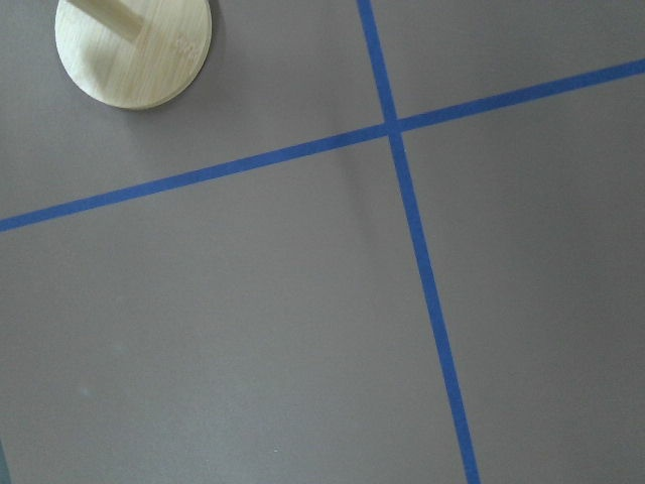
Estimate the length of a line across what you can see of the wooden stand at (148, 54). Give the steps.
Real size ≈ 12.5 cm
Edges: (59, 54), (206, 54)
Apparent size = 206 - 59 = 147 px
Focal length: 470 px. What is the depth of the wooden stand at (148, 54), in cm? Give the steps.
Depth = focal length * real size / apparent size = 470 * 12.5 / 147 = 40.0 cm
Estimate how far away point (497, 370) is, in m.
0.366
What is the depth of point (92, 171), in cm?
39.6
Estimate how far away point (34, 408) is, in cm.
41.9
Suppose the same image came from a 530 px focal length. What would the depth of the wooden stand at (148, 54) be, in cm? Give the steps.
Depth = focal length * real size / apparent size = 530 * 12.5 / 147 = 45.1 cm
